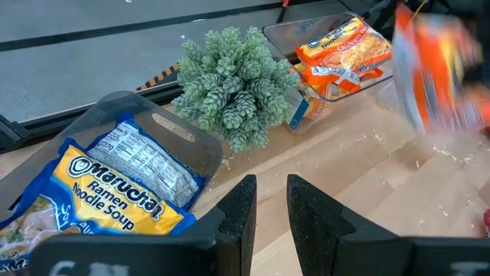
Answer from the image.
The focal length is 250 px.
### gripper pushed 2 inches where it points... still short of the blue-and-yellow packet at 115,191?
Yes

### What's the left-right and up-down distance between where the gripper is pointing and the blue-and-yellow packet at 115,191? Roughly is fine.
Left 5 inches, then down 2 inches

